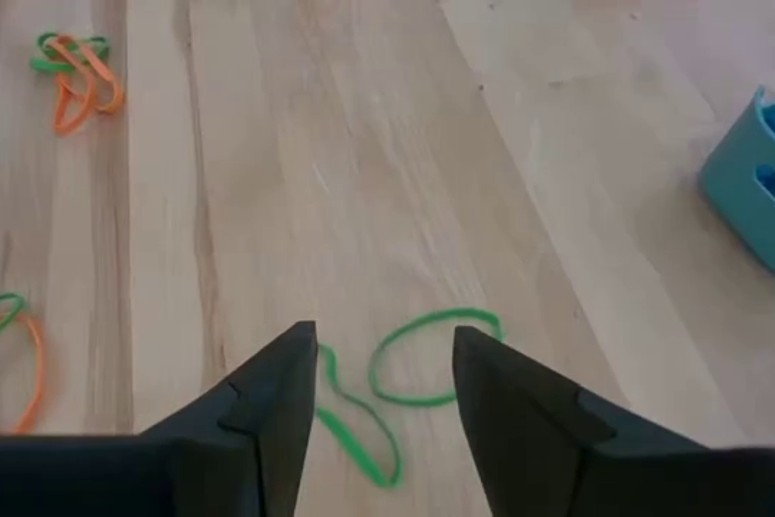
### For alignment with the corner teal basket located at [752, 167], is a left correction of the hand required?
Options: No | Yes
No

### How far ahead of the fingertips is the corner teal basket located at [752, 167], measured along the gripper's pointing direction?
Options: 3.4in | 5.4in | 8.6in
5.4in

